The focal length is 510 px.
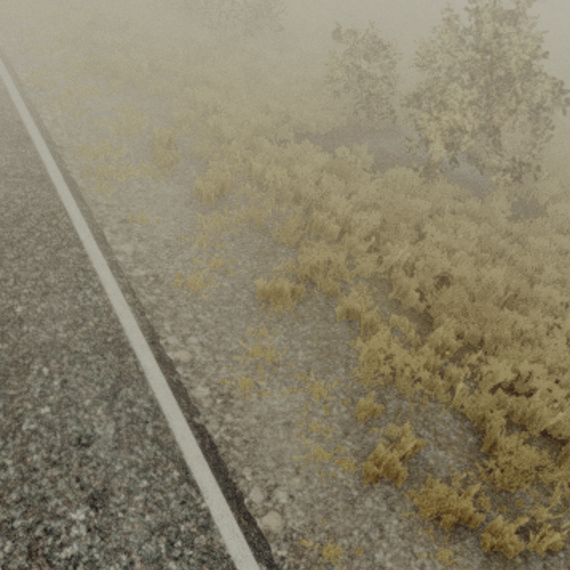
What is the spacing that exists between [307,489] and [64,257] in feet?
14.7

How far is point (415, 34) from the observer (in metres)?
23.6

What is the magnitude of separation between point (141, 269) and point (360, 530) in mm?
4685

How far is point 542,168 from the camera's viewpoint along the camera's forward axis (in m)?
12.3

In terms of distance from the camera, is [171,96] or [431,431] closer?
[431,431]

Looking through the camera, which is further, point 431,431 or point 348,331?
point 348,331

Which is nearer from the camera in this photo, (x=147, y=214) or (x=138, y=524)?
(x=138, y=524)

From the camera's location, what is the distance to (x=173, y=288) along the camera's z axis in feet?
23.8

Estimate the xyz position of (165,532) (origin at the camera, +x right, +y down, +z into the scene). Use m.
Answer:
(-0.99, 2.11, 4.41)

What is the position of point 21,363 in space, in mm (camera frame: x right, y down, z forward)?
(-2652, 838, 5727)

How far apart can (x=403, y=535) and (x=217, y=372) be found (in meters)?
2.78

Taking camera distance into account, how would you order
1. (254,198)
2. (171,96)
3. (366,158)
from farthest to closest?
(171,96)
(366,158)
(254,198)

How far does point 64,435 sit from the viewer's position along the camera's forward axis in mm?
5076

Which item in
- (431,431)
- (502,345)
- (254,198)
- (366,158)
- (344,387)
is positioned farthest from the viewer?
(366,158)

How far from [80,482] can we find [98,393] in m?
1.04

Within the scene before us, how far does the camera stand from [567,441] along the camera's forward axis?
19.8ft

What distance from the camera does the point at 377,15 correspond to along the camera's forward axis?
25.5m

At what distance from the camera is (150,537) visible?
4360 millimetres

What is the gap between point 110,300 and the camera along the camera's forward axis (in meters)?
6.74

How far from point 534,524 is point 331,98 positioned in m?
11.8

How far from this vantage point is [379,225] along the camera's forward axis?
9.17 meters

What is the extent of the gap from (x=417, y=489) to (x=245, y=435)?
192 centimetres

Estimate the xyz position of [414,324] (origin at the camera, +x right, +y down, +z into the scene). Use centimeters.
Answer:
(188, 58, 710)
